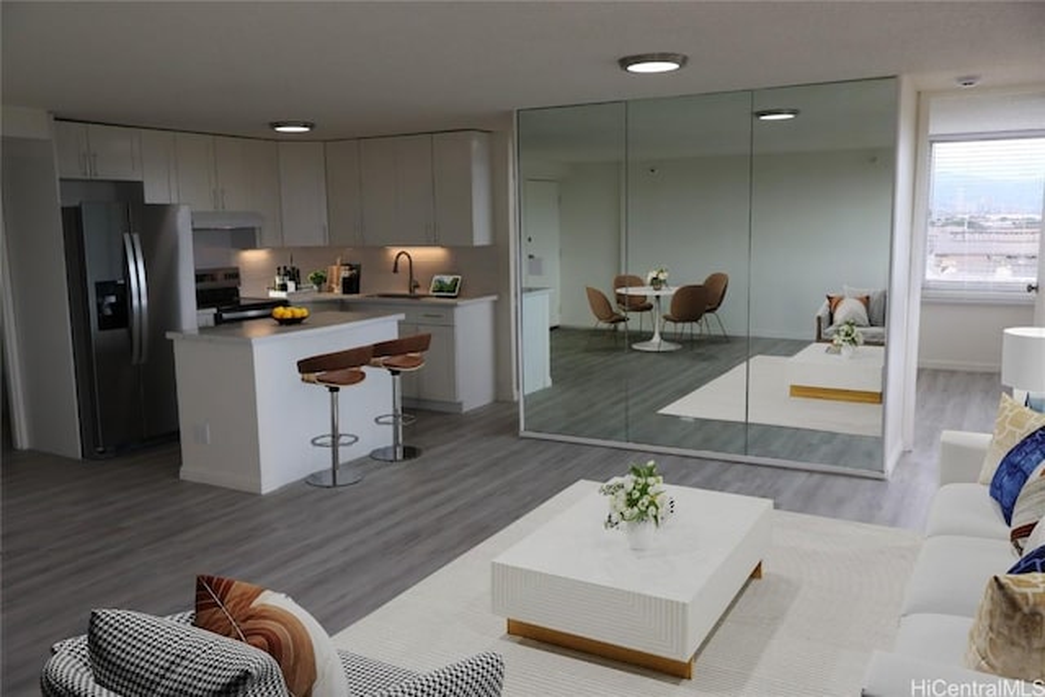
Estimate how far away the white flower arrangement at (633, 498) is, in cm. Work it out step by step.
Opposite edges: (604, 496), (671, 496)
Actual span ≈ 26.4 cm
Span in pixels = 671 − 604 = 67 px
Focal length ≈ 850 px
Distance = focal length × actual span / span in pixels = 850 × 26.4 / 67 = 334.9 cm
